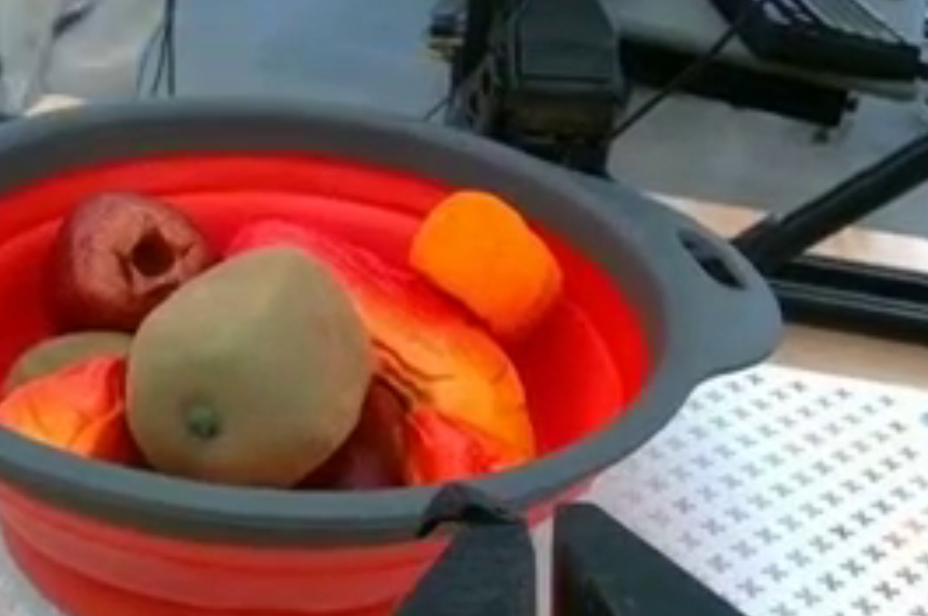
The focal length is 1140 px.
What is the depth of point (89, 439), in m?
0.229
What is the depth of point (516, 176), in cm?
33.3
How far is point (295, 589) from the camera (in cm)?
22.4
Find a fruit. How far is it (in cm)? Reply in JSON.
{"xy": [250, 355], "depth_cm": 22.2}
